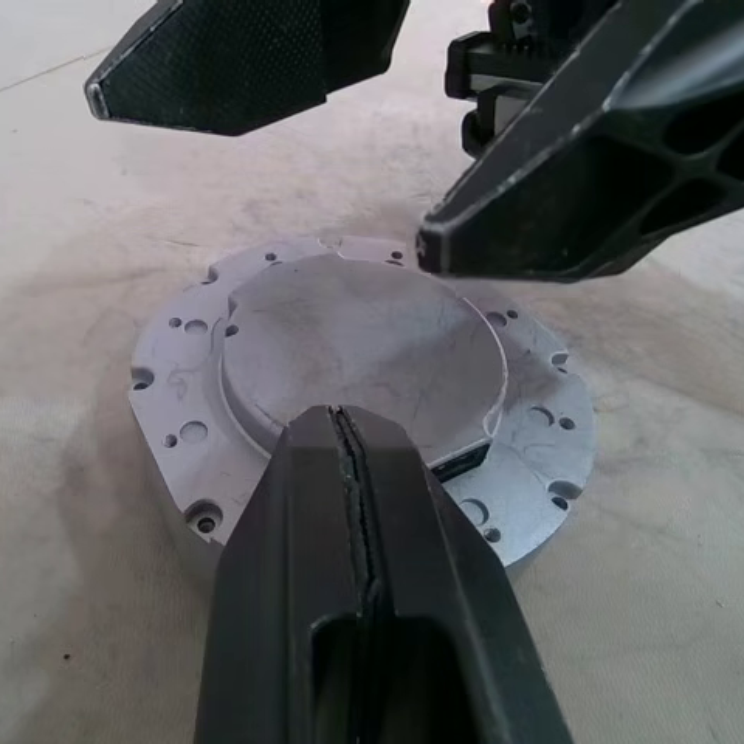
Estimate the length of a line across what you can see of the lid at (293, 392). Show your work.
Actual span ≈ 9.8 cm
Edge pixels: (129, 382), (593, 412)
Span in pixels = √((593 − 129)² + (412 − 382)²) = 465 px
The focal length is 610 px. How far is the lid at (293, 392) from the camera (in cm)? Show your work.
Depth = focal length × actual span / span in pixels = 610 × 9.8 / 465 = 12.9 cm
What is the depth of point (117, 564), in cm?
12.5
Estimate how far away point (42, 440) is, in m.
0.145
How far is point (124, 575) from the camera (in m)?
0.124
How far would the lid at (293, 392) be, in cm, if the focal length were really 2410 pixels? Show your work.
Depth = focal length × actual span / span in pixels = 2410 × 9.8 / 465 = 50.8 cm
